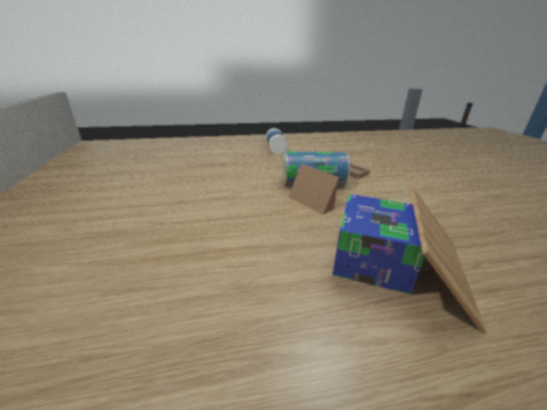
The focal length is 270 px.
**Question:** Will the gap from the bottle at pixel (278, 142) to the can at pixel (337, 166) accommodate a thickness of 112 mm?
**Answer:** yes

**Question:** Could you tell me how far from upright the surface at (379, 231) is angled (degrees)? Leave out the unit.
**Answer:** 90

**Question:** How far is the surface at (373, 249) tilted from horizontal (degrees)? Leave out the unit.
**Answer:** 90

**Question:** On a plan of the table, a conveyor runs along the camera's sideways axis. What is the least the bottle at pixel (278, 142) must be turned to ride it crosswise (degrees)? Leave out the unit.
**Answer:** 8

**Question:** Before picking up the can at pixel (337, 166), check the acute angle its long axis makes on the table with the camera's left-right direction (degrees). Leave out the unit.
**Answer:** 0

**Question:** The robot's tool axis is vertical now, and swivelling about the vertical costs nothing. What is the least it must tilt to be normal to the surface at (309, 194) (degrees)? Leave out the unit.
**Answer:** 62

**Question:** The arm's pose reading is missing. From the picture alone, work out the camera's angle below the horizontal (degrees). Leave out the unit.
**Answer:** 29

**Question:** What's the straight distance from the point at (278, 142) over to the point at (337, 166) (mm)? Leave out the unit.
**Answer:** 244

